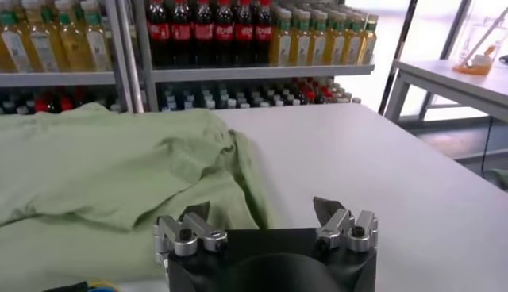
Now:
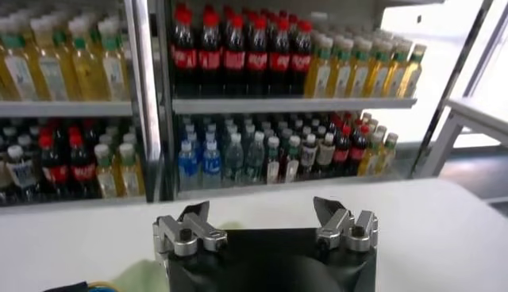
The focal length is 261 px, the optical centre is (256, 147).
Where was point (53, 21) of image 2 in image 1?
[41, 1]
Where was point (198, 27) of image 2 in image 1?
[170, 3]
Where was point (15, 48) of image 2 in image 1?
[10, 24]
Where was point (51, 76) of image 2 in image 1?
[42, 49]
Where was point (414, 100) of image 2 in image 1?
[372, 66]
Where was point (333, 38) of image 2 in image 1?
[292, 11]
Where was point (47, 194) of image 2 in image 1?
hidden
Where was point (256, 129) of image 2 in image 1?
[230, 97]
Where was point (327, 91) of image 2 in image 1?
[290, 59]
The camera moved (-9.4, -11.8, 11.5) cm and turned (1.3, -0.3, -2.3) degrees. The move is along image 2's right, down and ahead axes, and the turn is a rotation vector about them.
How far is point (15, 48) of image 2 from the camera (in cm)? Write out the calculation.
Same point in image 1: (10, 24)
Lens distortion: small
Corrected for the turn = (10, 24) rotated by (-1.3, 0.3, 2.3) degrees = (20, 22)
Parallax in y = 22 − 48 = -26 px
Pixels from centre = 22 − 147 = -125 px
Depth = (focal length × move down − pixels from centre × move ahead) / parallax = (261 × (-11.8) − (-125) × 11.5) / (-26) = (-3079.8 − (-1437.5)) / (-26) = -1642.3 / (-26) = 63.2 cm
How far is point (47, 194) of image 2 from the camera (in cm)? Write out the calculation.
Same point in image 1: hidden, so can't triangulate
Estimated depth ≈ 78.4 cm
